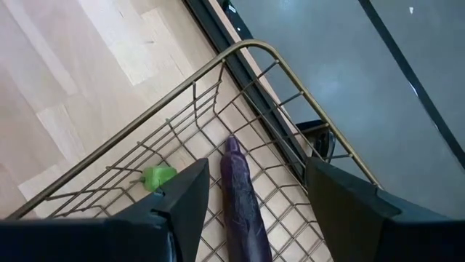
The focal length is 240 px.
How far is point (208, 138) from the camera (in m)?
0.267
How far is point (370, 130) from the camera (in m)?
1.298
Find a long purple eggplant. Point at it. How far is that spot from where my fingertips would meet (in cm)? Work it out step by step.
Where the fingertips would meet: at (253, 171), depth: about 10.9 cm
Long purple eggplant: at (248, 242), depth: about 22.8 cm
Ahead = object depth - fingertip depth = 22.8 - 10.9 = 11.9 cm
Right of the fingertips: about 0.6 cm
Down from the fingertips: about 8.9 cm
Distance = sqrt(ahead^2 + right^2 + down^2) = sqrt(11.9^2 + 0.6^2 + 8.9^2) = 14.9 cm
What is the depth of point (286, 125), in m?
0.269
